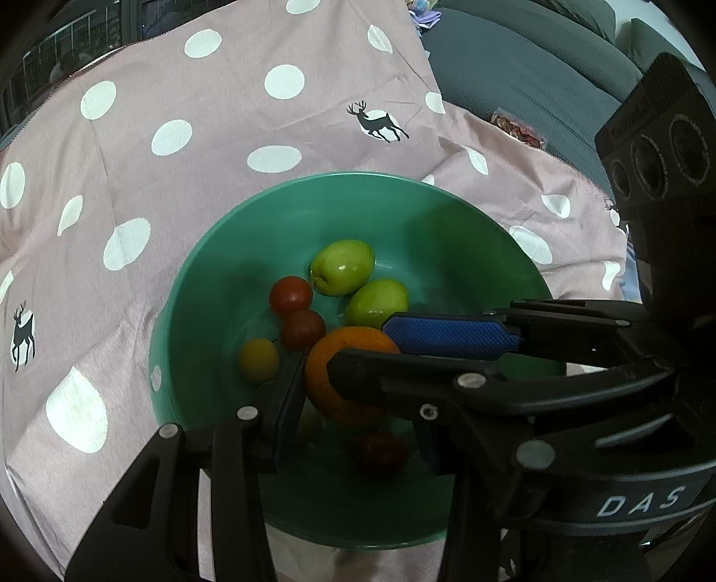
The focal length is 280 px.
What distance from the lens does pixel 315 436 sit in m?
0.145

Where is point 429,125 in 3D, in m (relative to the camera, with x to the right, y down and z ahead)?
(0.127, -0.304, 0.421)

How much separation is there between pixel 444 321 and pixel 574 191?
1.728ft

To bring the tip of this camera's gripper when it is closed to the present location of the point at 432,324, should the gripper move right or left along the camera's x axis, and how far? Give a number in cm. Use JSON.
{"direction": "right", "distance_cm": 3.0}

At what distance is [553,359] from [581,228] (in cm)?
45.0

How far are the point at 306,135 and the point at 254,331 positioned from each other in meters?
0.299

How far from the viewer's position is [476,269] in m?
0.184

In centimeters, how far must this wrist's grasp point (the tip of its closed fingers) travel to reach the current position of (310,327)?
5.2

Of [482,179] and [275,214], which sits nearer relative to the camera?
[275,214]

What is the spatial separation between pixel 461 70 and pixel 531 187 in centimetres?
30.9

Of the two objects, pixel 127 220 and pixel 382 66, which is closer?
pixel 127 220

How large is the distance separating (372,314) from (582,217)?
49.1 cm

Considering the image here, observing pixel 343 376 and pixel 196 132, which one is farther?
pixel 196 132

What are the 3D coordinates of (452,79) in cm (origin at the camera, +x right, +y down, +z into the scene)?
(20.0, -45.8, 43.3)

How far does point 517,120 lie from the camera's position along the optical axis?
1.305 ft

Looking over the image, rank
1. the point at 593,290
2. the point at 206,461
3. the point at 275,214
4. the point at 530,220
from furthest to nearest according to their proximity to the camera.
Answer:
the point at 530,220
the point at 593,290
the point at 275,214
the point at 206,461

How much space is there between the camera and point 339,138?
354 millimetres

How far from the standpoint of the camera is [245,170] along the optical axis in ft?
0.921

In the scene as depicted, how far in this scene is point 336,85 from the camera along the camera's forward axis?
14.24 inches

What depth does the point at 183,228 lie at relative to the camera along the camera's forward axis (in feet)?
0.737

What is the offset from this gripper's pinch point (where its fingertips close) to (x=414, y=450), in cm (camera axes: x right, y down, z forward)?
(3.4, 6.1, 1.6)

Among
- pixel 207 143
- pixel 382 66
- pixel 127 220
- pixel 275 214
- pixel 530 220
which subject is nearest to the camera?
pixel 275 214

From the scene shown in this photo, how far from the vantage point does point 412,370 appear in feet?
0.238

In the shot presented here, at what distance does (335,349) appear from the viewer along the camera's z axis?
0.336ft

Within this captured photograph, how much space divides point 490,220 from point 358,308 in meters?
0.105

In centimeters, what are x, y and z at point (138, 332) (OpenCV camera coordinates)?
(-14.7, 2.6, 13.8)

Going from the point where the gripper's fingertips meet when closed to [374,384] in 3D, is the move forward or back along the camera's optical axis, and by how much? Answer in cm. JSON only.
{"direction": "back", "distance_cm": 5.1}
